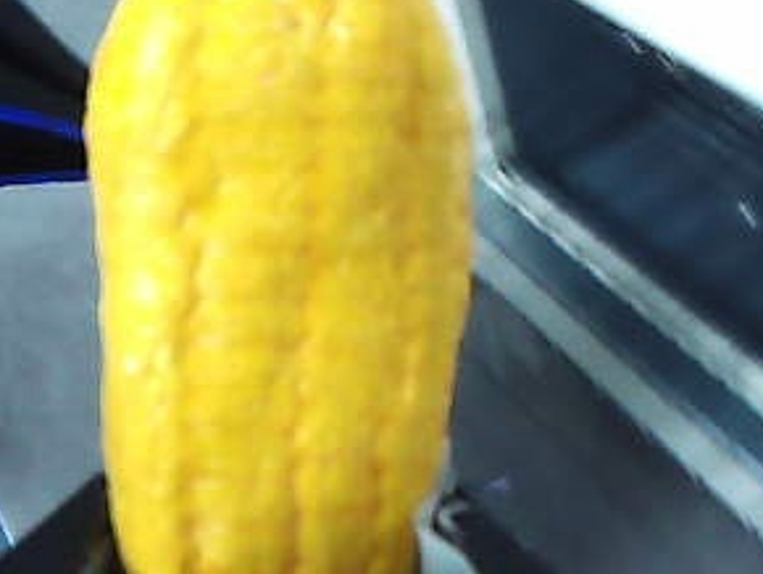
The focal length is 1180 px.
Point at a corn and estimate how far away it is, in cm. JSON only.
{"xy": [280, 127], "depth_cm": 10.3}
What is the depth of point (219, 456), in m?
0.104
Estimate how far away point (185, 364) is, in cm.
10.4
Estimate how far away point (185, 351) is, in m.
0.104
